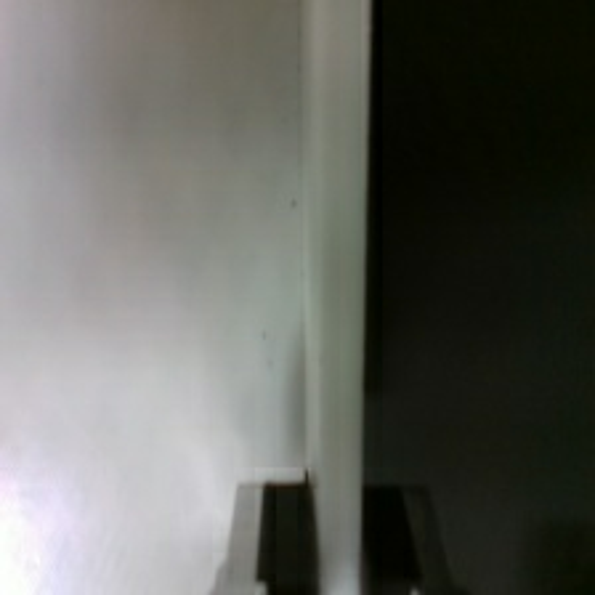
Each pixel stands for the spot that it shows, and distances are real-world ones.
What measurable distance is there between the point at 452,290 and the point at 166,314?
72 mm

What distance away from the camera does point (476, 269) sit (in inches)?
4.25

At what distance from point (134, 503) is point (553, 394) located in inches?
4.49

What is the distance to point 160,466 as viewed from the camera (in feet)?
0.35

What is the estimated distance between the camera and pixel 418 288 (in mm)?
107

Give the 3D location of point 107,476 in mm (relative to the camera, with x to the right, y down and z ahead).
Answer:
(-49, 26, 107)

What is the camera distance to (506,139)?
0.10 meters

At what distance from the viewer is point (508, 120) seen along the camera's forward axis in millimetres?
102

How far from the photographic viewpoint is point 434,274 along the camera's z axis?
10.7cm

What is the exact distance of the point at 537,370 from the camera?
11.4cm

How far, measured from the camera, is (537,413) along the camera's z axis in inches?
4.56

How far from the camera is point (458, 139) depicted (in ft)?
0.33

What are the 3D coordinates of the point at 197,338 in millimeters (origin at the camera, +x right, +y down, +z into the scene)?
(-26, 6, 103)

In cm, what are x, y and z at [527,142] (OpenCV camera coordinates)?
(5.5, -2.1, 10.3)
